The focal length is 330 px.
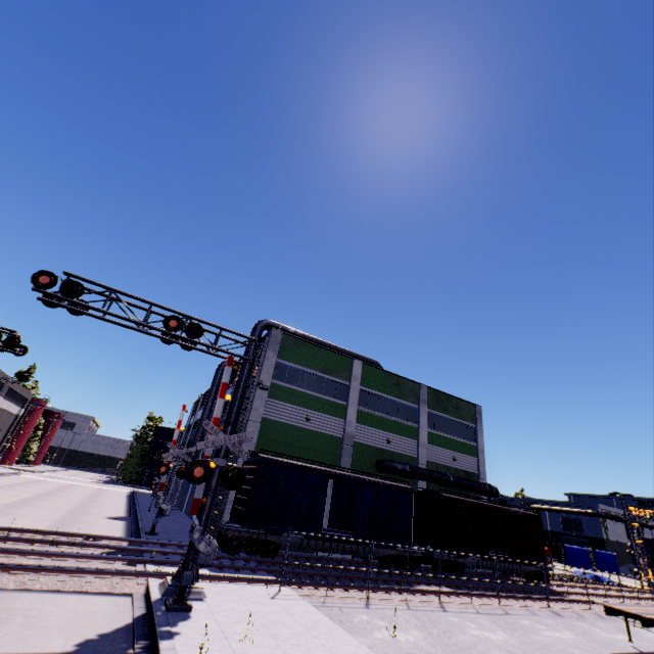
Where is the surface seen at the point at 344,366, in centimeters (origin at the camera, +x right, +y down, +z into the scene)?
(160, 351, 2917)

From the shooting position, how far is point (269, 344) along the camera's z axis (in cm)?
2606

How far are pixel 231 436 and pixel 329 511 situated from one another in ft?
45.6

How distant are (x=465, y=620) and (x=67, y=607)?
1462 centimetres

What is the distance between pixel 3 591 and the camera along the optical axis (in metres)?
9.11

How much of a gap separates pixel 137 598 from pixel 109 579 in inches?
60.0

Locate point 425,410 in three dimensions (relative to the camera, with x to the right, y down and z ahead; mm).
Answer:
(9593, 8102, 31812)

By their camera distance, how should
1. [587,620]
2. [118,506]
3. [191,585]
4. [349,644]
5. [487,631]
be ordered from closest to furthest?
[349,644]
[191,585]
[487,631]
[587,620]
[118,506]

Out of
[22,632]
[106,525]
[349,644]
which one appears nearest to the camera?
[22,632]

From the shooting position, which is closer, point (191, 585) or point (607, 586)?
point (191, 585)

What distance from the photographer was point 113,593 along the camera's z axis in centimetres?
1032

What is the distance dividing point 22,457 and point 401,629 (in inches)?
3633

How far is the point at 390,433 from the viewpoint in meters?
29.1

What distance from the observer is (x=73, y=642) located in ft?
23.7

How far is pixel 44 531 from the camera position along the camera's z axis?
1505cm

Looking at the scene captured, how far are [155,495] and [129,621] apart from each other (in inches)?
984

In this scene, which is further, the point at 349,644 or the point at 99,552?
the point at 99,552

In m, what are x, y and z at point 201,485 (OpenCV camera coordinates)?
(-4.06, 5.15, 10.59)

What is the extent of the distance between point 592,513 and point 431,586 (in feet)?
217

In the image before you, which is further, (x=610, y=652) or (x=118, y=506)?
(x=118, y=506)

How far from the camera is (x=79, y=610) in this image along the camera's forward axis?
8.75 metres

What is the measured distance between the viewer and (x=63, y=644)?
7074 millimetres

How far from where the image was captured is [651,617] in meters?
13.5
